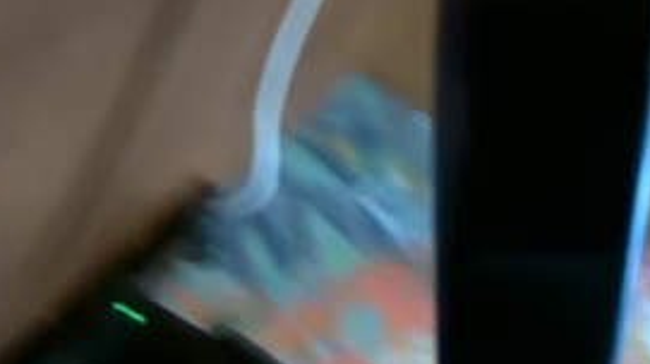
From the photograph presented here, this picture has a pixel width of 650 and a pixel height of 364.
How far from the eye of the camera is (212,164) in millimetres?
666

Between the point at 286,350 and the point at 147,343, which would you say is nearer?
the point at 147,343

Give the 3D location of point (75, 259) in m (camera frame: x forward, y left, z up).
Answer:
(0.524, 0.151, -0.048)

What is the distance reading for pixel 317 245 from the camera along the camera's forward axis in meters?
1.233

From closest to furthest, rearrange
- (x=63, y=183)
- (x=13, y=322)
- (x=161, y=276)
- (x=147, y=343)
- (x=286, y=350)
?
(x=63, y=183), (x=13, y=322), (x=147, y=343), (x=161, y=276), (x=286, y=350)

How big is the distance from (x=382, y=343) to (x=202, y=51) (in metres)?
0.866

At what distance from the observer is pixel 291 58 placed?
696 millimetres

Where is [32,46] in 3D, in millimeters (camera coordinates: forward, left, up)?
(344, 117, 56)

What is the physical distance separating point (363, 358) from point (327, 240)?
22.7cm

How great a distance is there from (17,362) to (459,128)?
20.54 inches

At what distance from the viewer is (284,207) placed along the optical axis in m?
1.224

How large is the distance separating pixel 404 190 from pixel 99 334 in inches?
25.69

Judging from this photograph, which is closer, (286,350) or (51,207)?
(51,207)

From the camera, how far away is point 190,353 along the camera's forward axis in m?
0.527

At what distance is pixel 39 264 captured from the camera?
0.481 meters

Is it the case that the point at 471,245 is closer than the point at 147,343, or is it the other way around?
the point at 471,245

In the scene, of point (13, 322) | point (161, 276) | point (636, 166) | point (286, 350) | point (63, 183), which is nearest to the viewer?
point (636, 166)

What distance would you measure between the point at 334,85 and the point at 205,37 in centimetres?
43.5

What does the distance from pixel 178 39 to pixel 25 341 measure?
8.46 inches

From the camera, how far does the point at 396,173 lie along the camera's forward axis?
1.117m

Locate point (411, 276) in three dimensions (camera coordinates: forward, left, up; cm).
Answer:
(119.4, -13.5, -14.4)

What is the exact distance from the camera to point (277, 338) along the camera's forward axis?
53.89 inches

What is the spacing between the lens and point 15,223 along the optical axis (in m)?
0.425
